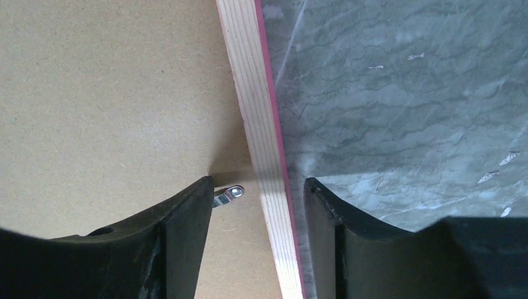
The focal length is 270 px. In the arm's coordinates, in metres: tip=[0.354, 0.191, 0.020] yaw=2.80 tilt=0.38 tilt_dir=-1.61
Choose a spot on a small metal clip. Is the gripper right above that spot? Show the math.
Small metal clip: pixel (233, 192)
Going straight down, the gripper lands at: (258, 182)
Offset right in the picture ~ -0.014 m
Offset up in the picture ~ -0.010 m
Picture right, in the arm's axes = (cos(yaw), sin(yaw)) = (cos(2.80), sin(2.80)) = (-0.942, 0.335)
Picture up, in the arm's axes = (-sin(yaw), cos(yaw)) = (-0.335, -0.942)
Move = offset right * picture right + offset up * picture up = -0.014 * (-0.942, 0.335) + (-0.010) * (-0.335, -0.942) = (0.017, 0.005) m
Goal = tip + move = (0.354, 0.191) + (0.017, 0.005) = (0.371, 0.196) m
Distance to move = sqrt(0.017**2 + 0.005**2) = 0.018 m
Lined up (within 0.02 m)? 0.018 < 0.02, so yes
